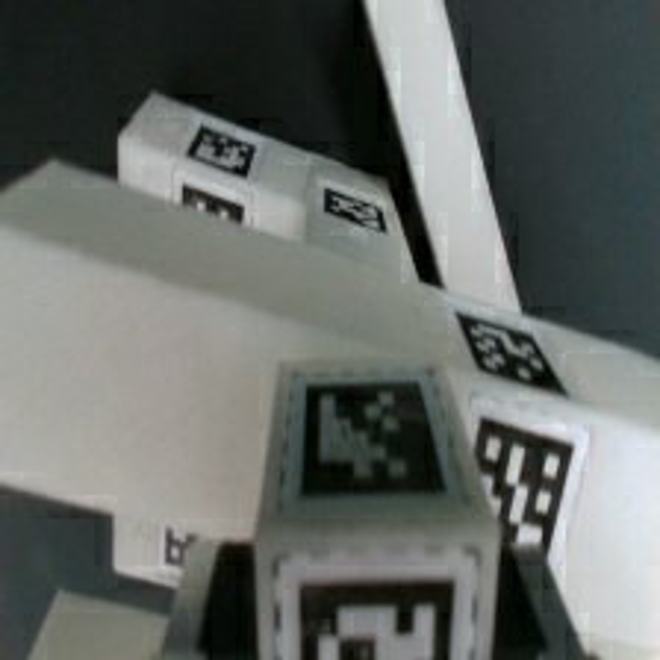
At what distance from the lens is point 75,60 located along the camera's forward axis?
177 mm

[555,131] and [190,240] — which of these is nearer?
[190,240]

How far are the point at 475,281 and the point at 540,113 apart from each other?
5.1 centimetres

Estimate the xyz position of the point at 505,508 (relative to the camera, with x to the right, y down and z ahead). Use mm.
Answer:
(39, 24, 108)

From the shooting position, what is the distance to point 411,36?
14.7cm

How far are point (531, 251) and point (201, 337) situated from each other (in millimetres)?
146

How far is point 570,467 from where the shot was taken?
0.107 m

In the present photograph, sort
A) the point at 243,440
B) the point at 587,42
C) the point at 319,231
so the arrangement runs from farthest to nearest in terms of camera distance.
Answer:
the point at 587,42 → the point at 319,231 → the point at 243,440

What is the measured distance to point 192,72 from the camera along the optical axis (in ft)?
0.581

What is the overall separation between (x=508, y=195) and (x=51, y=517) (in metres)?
0.220

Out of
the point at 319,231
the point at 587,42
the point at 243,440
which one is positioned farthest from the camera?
the point at 587,42

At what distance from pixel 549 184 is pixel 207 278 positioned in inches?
5.73

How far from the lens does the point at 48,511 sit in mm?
218

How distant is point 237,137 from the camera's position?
0.563 feet

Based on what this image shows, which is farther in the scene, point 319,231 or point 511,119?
point 511,119

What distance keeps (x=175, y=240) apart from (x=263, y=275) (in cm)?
2.1

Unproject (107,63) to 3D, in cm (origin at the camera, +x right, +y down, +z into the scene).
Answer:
(-8.6, -5.6, 17.7)

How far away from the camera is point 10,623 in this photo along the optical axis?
0.232 meters

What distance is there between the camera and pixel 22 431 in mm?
99

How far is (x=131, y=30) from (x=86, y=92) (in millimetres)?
23

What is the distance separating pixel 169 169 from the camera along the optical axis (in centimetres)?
15.0

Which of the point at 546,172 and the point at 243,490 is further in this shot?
the point at 546,172

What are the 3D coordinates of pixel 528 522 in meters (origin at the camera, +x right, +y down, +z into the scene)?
(0.045, 0.026, 0.109)
